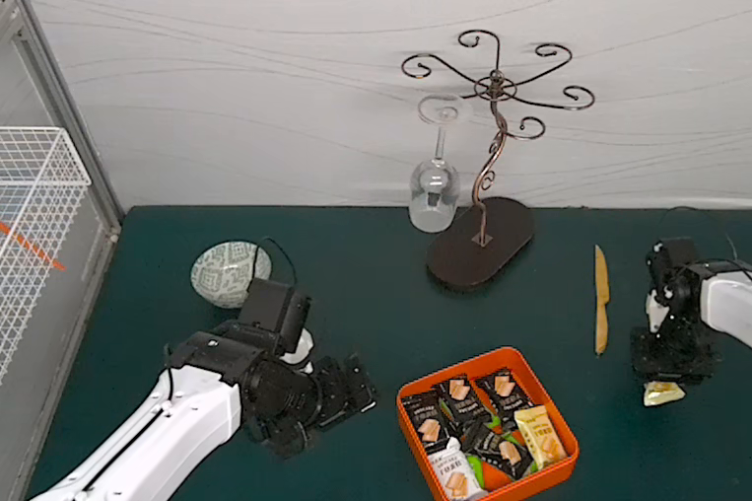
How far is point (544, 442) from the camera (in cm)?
93.2
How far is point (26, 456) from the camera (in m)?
1.003
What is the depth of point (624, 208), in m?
1.260
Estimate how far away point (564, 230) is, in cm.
123.6
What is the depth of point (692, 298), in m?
0.782
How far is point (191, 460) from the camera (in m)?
0.552
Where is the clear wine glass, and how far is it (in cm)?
(436, 189), 97.2 cm
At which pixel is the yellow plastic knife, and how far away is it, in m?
(602, 278), 1.144 m
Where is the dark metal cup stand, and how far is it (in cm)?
(488, 232), 116.6 cm
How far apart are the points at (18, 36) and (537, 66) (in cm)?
70.0
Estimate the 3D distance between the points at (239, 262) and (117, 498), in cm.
69.2
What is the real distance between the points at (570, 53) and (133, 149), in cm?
70.2
